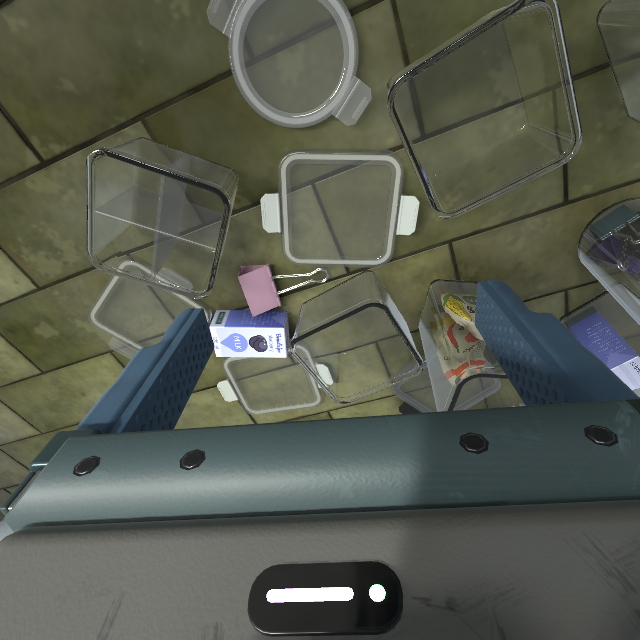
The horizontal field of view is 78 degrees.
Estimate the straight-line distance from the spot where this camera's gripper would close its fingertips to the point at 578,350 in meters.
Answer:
0.085

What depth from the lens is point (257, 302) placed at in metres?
0.422

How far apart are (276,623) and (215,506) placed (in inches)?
0.83

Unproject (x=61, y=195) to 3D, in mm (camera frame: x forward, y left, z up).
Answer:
(377, 249, 120)

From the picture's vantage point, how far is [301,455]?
70mm

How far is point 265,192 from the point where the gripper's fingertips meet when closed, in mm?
245

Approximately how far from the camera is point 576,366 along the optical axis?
0.101 m

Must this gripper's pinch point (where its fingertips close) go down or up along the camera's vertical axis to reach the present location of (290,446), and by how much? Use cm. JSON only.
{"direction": "down", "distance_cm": 2.5}

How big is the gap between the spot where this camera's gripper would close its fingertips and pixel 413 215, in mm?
238

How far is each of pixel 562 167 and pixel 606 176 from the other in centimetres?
4.2

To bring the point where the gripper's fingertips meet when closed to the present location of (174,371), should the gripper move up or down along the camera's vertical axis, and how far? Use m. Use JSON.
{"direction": "down", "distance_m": 0.019}

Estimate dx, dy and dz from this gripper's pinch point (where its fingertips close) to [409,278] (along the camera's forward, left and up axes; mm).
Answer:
(257, -88, 43)

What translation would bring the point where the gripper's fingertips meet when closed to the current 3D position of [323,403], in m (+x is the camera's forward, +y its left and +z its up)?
(0.381, 0.003, -0.118)

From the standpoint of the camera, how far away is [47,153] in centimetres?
35.4

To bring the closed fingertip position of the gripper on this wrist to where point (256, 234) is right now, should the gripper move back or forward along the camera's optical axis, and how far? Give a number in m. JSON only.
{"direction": "forward", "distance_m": 0.232}

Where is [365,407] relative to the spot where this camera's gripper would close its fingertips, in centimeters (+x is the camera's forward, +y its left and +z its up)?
(38.3, -5.6, -12.4)

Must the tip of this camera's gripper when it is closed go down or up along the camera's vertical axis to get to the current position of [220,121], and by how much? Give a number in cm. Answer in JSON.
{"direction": "up", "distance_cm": 16.8}

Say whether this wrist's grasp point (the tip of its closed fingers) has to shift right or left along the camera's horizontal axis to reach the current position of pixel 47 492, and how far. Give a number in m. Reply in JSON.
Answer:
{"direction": "left", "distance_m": 0.056}

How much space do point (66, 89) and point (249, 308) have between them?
0.243 meters

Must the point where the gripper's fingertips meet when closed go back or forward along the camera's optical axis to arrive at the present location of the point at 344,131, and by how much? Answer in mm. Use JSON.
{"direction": "forward", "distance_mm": 172}
